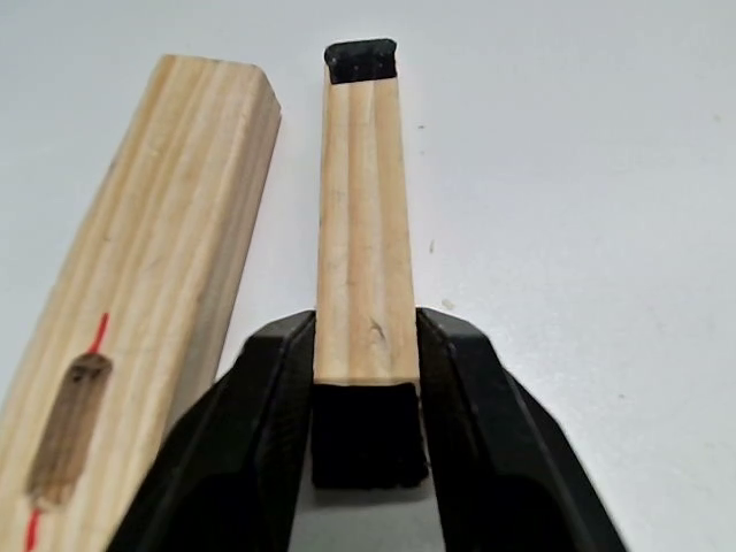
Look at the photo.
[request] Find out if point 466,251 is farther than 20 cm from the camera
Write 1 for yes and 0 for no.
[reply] 0
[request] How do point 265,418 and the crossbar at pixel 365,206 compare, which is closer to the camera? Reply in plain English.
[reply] Of point 265,418 and the crossbar at pixel 365,206, the camera is closer to point 265,418.
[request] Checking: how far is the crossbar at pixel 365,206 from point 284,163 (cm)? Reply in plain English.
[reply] Going straight from the crossbar at pixel 365,206 to point 284,163 covers 4.0 cm.
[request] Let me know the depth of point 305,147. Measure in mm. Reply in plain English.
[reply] Point 305,147 has a depth from the camera of 129 mm.
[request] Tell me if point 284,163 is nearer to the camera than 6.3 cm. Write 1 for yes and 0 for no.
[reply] 0
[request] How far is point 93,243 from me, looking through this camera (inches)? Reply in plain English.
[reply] Relative to the camera, point 93,243 sits at a depth of 3.8 in.
